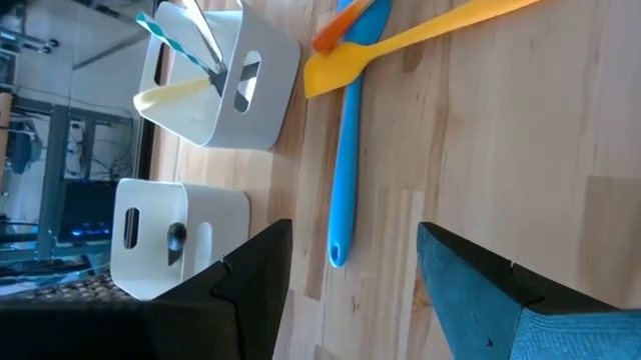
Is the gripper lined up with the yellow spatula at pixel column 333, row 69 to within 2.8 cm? no
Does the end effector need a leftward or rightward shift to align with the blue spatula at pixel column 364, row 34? right
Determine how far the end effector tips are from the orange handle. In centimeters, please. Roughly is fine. 22 cm
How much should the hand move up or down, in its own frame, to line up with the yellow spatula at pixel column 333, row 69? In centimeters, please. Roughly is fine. 5 cm up
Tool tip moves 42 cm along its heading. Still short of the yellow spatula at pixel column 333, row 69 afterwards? no
